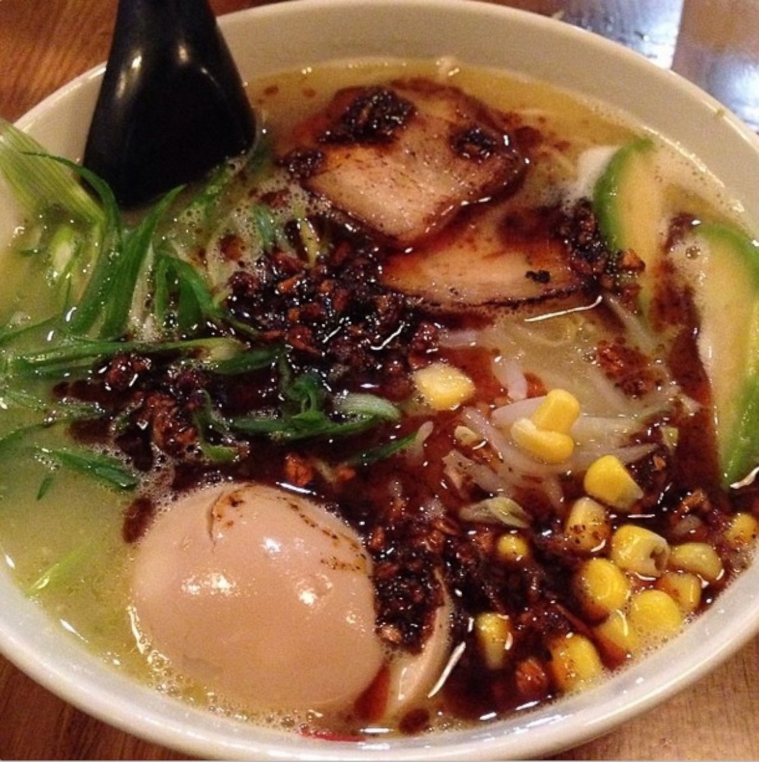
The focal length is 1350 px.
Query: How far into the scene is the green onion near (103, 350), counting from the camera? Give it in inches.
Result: 11.4 inches.
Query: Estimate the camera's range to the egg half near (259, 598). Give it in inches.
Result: 10.2 inches.
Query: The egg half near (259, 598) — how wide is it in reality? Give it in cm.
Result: 4.1 centimetres.
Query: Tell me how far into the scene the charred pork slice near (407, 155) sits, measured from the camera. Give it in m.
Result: 0.325 metres.
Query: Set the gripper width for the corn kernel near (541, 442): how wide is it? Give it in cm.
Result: 0.6 centimetres.
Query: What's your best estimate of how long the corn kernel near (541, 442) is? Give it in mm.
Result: 14 millimetres.
